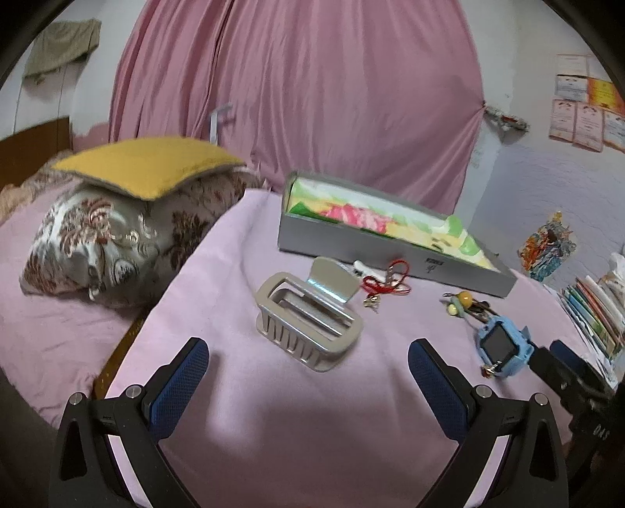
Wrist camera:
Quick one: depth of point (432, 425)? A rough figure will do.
11 centimeters.

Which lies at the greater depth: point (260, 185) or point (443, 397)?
Point (260, 185).

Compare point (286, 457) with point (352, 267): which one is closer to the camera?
Point (286, 457).

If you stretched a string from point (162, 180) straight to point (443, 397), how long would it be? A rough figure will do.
51 centimeters.

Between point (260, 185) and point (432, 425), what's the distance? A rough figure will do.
112 centimeters.

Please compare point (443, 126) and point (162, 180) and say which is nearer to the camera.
Point (162, 180).

